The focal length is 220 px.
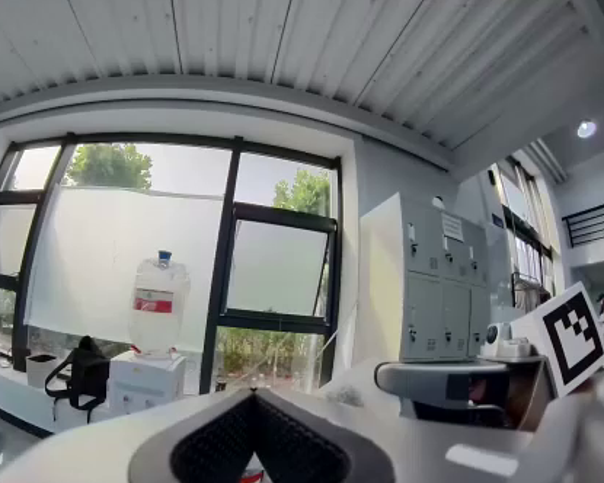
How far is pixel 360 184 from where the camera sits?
180.2 cm

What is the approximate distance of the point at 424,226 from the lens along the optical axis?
1.290 metres

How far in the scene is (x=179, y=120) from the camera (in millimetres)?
1611

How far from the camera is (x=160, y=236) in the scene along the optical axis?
149.4cm

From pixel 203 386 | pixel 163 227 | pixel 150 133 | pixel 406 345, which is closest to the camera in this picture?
pixel 406 345

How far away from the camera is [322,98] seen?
1.838 metres

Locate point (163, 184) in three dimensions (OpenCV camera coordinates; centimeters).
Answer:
(-112.9, -52.9, 162.5)

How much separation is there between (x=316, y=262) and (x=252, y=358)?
0.965m

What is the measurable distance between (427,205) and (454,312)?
66.0cm

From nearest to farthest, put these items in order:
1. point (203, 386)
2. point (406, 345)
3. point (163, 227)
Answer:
1. point (406, 345)
2. point (203, 386)
3. point (163, 227)

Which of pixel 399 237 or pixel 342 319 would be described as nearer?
pixel 399 237

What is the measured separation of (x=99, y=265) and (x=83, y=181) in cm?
85.9

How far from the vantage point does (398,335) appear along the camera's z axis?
1.051 meters

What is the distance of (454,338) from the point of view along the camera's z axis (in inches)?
45.00

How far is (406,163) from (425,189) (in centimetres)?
30.6

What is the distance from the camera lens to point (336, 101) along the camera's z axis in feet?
6.193

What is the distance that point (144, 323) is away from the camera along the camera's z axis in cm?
75.2

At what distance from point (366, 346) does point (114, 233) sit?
2.037 m

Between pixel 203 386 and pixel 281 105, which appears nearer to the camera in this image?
pixel 203 386

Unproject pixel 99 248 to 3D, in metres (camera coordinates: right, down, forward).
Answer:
(-1.578, -0.018, 1.300)

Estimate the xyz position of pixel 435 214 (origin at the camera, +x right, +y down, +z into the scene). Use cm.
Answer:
(85.1, -19.1, 136.2)

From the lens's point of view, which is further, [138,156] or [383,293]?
[138,156]

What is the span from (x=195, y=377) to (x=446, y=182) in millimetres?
3024
